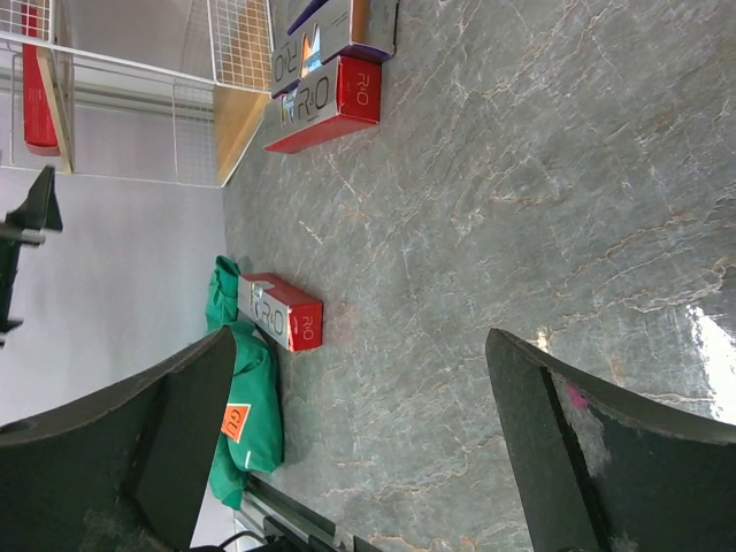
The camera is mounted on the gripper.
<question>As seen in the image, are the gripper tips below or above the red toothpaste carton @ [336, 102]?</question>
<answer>Below.</answer>
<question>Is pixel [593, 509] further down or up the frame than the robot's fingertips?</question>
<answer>Down.</answer>
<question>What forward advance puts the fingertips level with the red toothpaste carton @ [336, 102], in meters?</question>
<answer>0.257 m.</answer>
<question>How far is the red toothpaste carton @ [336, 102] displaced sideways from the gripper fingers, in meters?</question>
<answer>Left 0.020 m.</answer>
